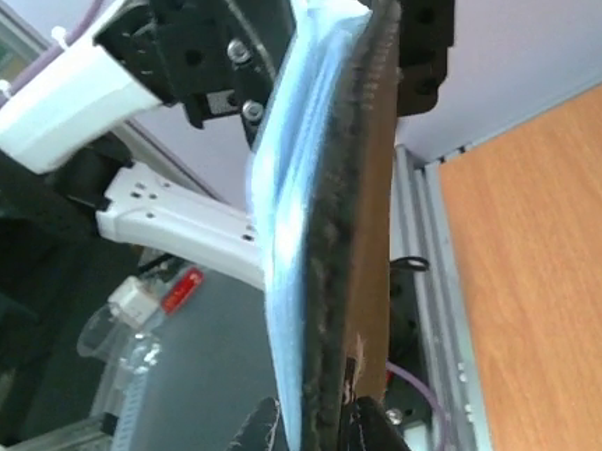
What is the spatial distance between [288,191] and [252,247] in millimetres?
409

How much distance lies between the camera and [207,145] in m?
0.799

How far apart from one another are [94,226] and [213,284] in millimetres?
418

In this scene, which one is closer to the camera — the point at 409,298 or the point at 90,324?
the point at 409,298

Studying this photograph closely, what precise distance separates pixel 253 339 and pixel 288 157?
0.680 m

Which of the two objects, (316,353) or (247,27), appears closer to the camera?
(316,353)

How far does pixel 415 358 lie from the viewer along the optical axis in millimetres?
548

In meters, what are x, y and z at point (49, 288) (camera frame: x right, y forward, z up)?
(-1.733, 3.813, -0.435)

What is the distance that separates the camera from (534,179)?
600 millimetres

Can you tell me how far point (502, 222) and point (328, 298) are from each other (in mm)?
566

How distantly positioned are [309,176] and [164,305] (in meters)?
0.898

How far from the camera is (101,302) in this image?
3.166 metres

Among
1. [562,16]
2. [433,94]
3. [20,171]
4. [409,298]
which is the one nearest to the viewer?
[433,94]

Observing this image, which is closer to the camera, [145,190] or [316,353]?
[316,353]

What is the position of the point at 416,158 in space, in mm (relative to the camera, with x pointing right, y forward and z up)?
(168, 792, 97)

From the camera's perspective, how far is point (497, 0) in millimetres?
632

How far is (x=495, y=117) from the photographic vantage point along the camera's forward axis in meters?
0.743

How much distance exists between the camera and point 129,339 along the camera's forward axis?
851 mm

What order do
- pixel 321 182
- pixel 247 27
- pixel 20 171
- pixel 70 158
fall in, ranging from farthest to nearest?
1. pixel 70 158
2. pixel 20 171
3. pixel 247 27
4. pixel 321 182

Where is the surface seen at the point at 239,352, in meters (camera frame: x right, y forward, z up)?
(-0.082, 0.734, -0.170)

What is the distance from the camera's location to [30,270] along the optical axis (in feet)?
13.394

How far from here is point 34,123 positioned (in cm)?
39.3

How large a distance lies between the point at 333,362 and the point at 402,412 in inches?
18.92
